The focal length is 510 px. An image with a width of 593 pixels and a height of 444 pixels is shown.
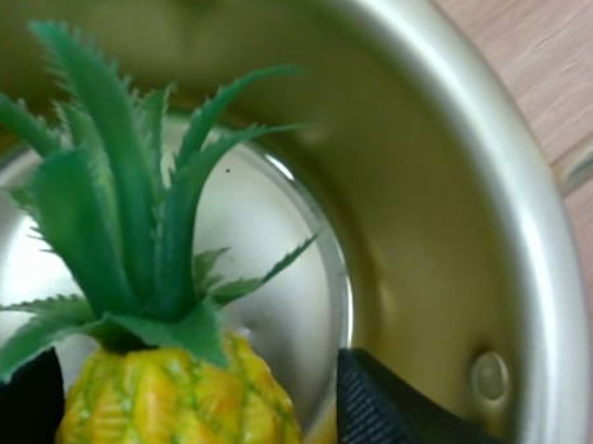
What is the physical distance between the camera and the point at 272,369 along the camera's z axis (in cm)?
15.0

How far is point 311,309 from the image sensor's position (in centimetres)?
15.4

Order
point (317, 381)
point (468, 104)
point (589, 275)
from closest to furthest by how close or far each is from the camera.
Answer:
point (468, 104) → point (317, 381) → point (589, 275)

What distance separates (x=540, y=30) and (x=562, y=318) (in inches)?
5.30

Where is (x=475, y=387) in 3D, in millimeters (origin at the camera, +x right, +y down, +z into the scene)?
(36, 34, 105)

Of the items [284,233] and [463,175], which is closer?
[463,175]

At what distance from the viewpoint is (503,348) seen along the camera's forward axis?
9.7cm

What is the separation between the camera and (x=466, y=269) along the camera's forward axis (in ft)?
0.355

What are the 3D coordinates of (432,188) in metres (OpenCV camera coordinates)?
(0.029, -0.007, 0.111)

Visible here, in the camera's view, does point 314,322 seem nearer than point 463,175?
No

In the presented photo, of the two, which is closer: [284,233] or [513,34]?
[284,233]

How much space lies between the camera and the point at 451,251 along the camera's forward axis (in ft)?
0.366

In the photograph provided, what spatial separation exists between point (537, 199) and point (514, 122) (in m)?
0.014

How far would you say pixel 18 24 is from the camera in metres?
0.102

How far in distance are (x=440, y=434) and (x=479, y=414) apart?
0.031 meters

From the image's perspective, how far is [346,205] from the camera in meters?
0.148

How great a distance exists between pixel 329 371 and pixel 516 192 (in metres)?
0.084

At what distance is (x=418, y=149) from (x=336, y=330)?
2.65 inches

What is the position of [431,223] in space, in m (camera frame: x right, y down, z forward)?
(0.030, 0.000, 0.117)

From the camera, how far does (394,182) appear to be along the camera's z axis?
12.3 centimetres

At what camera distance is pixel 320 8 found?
0.318 feet

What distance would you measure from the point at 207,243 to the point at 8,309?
0.058m

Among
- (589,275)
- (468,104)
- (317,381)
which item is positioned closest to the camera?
(468,104)
